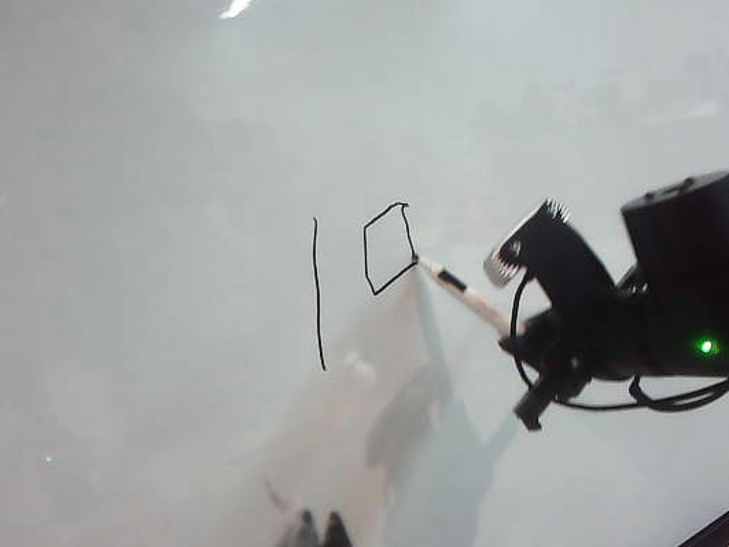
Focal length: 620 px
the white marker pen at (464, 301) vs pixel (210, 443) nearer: pixel (210, 443)
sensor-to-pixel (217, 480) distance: 49.6cm
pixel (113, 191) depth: 43.9cm
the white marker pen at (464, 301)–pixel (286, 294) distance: 16.9cm
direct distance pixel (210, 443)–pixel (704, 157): 62.0cm
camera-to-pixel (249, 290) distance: 49.2cm
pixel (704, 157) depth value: 71.6cm
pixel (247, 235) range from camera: 48.6cm
